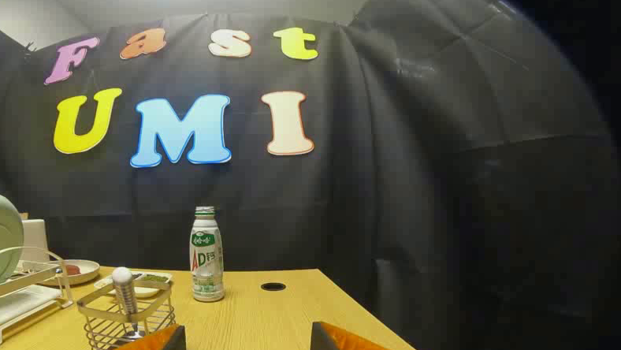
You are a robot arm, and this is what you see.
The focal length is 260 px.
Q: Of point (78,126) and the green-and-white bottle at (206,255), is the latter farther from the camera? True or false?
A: false
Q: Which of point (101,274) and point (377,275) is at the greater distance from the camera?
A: Point (377,275) is more distant.
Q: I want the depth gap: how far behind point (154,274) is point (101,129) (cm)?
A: 25.0 cm more distance.
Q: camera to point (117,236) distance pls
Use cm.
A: It's 64.7 cm away.
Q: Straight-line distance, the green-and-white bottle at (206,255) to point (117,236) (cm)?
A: It's about 52.0 cm.
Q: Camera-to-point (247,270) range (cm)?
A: The camera is 75.2 cm from point (247,270).
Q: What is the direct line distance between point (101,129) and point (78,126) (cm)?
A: Estimated: 12.6 cm.
